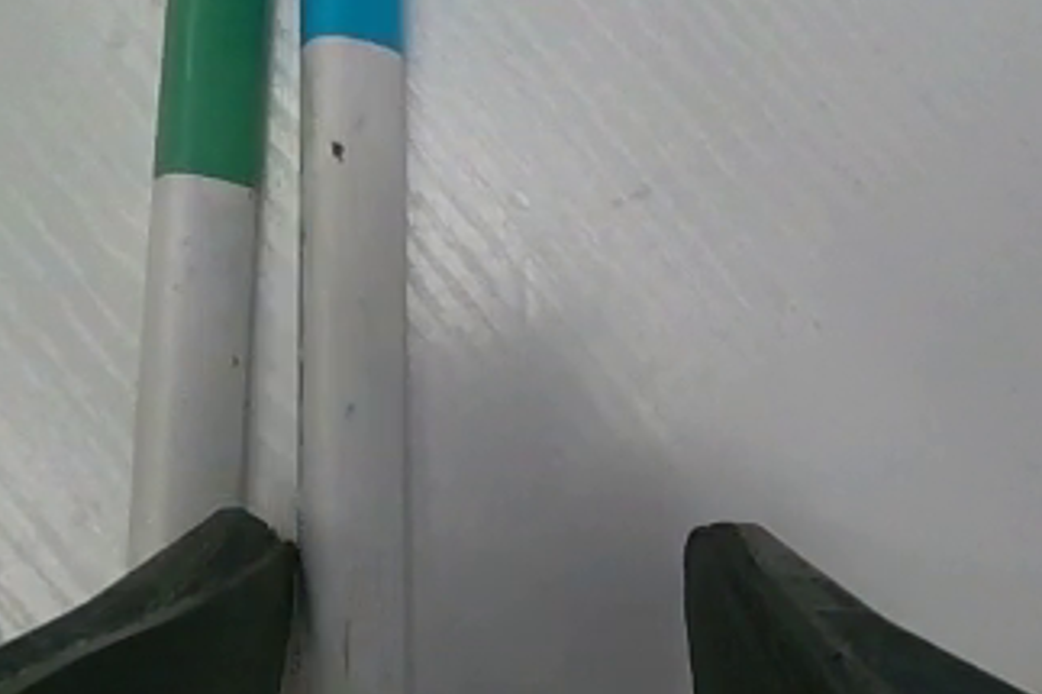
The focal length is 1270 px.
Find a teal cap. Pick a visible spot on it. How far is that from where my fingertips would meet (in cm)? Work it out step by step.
Where the fingertips would meet: pixel (483, 543), depth ≈ 14.9 cm
Teal cap: pixel (208, 121), depth ≈ 14.9 cm
Ahead = object depth − fingertip depth = 14.9 − 14.9 = 0.0 cm
Right of the fingertips ≈ -3.2 cm
Down from the fingertips ≈ -4.9 cm
Straight-line distance = √(ahead² + right² + down²) = √(0.0² + (-3.2)² + (-4.9)²) = 5.9 cm
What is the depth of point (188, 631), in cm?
10.5
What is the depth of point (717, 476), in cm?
16.0
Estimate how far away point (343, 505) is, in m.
0.154
